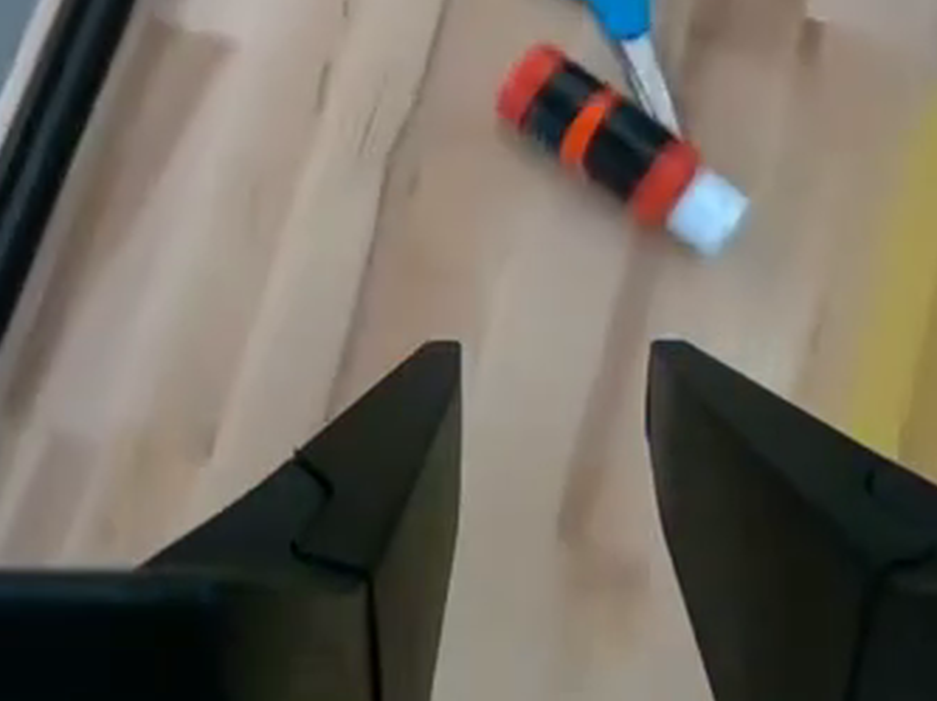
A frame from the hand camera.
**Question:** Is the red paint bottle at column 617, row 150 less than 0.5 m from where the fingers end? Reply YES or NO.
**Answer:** YES

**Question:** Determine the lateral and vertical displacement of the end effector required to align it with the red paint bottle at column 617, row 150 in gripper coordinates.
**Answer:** 0.040 m right, then 0.035 m down

